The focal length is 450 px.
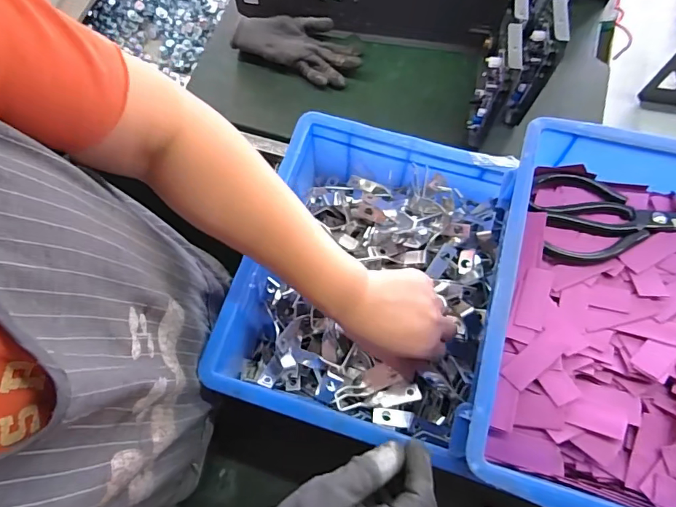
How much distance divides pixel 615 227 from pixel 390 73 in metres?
0.401

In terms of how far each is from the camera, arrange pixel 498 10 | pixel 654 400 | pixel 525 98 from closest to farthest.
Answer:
pixel 654 400
pixel 525 98
pixel 498 10

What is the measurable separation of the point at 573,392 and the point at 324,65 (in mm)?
530

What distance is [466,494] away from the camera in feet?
1.607

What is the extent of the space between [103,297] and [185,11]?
747mm

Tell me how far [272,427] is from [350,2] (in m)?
0.611

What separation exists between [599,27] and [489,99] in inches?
11.07

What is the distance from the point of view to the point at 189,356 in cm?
38.1

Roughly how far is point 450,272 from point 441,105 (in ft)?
1.055

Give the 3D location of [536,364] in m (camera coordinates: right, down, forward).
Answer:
(0.150, 0.085, 0.352)

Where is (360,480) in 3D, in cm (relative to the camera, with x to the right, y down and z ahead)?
(1.5, 15.7, 31.3)

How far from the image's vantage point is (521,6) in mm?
533

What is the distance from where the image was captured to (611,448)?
12.89 inches

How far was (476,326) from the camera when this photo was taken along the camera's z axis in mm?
458

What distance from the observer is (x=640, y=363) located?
13.48 inches

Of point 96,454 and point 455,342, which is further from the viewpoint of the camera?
point 455,342

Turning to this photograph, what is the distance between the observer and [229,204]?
1.077 ft

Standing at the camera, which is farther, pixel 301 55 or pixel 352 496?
pixel 301 55

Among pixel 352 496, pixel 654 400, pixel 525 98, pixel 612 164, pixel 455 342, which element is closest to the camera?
pixel 352 496

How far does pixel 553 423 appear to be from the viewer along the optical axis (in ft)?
1.108

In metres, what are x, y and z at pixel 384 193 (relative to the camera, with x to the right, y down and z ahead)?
(0.052, -0.069, 0.522)

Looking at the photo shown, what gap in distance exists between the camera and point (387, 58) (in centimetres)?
68.0

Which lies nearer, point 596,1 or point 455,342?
point 455,342
